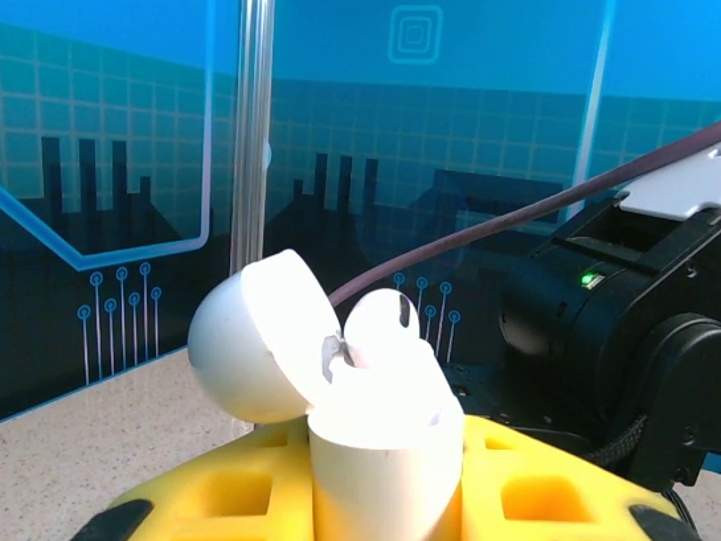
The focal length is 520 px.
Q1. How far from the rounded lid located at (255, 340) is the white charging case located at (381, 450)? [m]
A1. About 0.022m

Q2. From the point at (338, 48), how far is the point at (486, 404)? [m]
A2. About 0.689m

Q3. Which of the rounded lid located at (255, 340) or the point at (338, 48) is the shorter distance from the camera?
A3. The rounded lid located at (255, 340)

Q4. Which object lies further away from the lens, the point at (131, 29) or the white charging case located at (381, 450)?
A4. The point at (131, 29)

